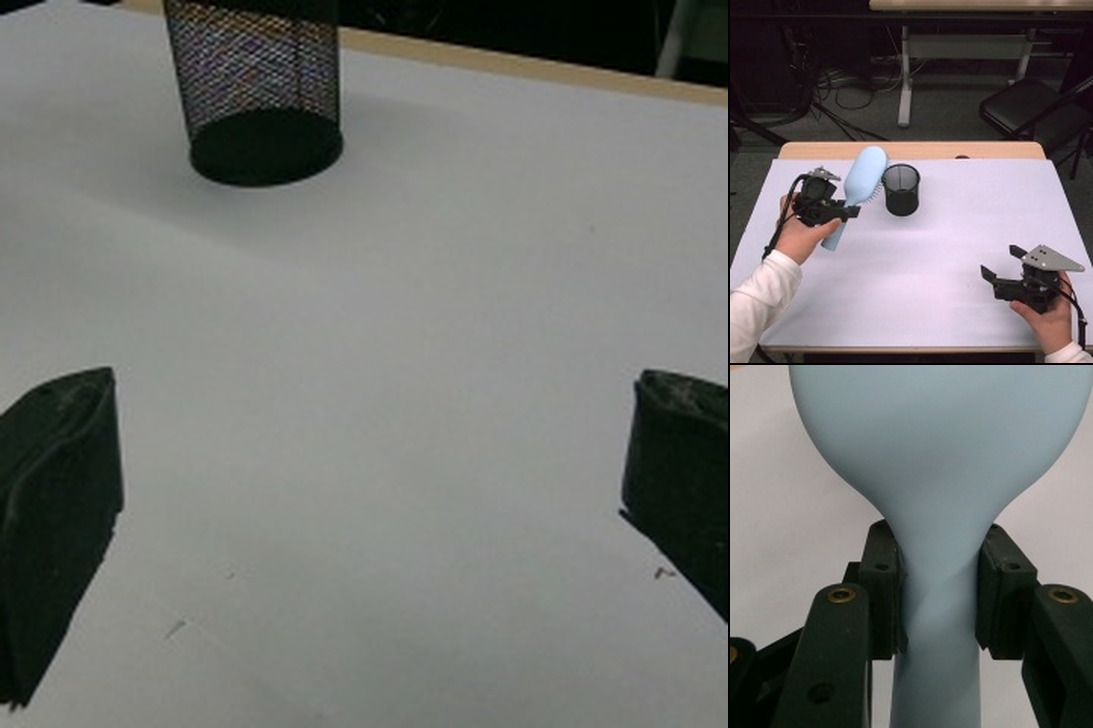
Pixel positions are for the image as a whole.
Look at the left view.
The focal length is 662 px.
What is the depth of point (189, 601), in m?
0.174
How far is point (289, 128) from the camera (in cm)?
31.4
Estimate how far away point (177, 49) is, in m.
0.304
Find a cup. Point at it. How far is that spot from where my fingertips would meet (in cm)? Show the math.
Where the fingertips would meet: pixel (366, 401), depth: about 11.2 cm
Cup: pixel (259, 83), depth: about 29.6 cm
Forward = object depth - fingertip depth = 29.6 - 11.2 = 18.4 cm
Right of the fingertips: about -3.3 cm
Down from the fingertips: about -13.2 cm
Straight-line distance = sqrt(forward^2 + right^2 + down^2) = sqrt(18.4^2 + (-3.3)^2 + (-13.2)^2) = 22.9 cm
